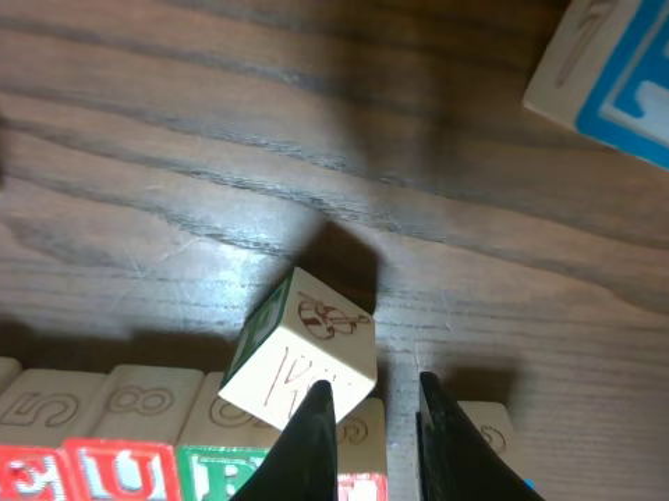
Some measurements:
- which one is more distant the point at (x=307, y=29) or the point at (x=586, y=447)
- The point at (x=586, y=447) is further.
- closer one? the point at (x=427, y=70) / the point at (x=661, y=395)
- The point at (x=427, y=70) is in front.
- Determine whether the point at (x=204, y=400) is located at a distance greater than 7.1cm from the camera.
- Yes
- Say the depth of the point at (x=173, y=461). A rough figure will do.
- 13cm or so.
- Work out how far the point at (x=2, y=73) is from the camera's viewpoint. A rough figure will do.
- Roughly 11cm from the viewpoint.
